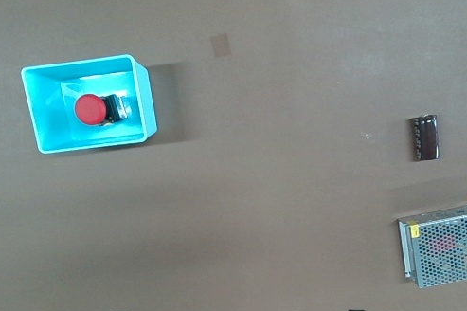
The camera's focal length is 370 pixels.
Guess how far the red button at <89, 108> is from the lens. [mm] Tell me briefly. About 455 mm.
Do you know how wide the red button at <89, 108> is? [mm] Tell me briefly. Around 39 mm, I'd say.
